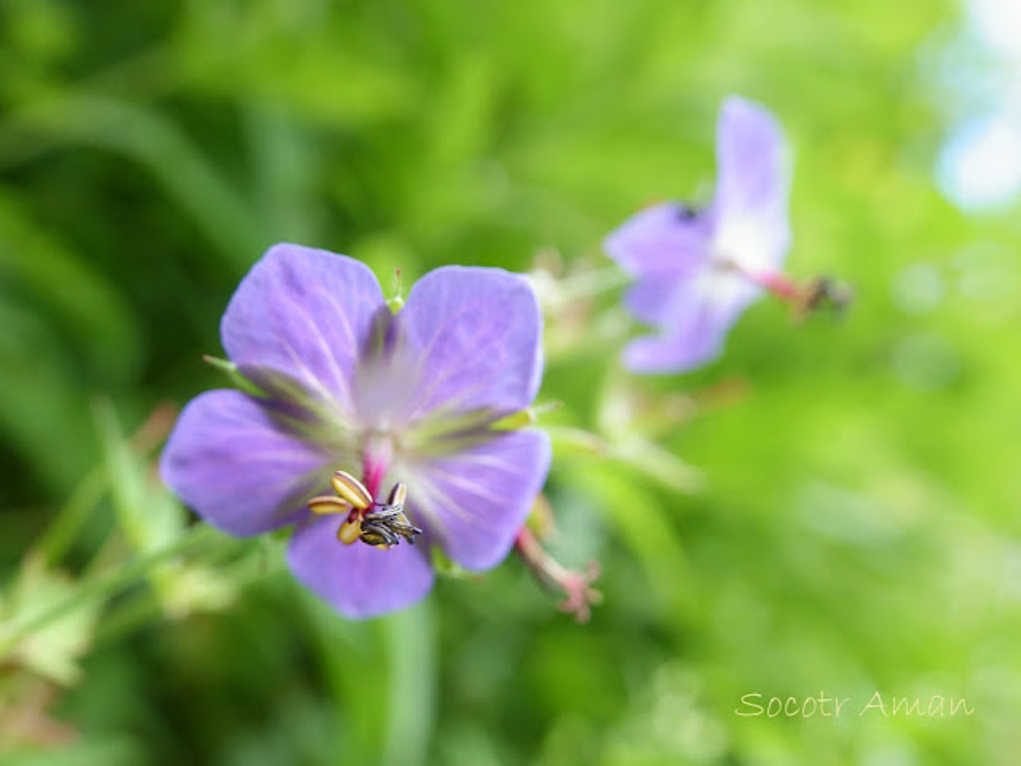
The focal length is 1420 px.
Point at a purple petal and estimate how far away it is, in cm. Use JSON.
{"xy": [752, 185], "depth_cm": 13.4}
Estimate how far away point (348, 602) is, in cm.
10.8
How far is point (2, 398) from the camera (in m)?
0.17
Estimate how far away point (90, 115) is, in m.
0.19
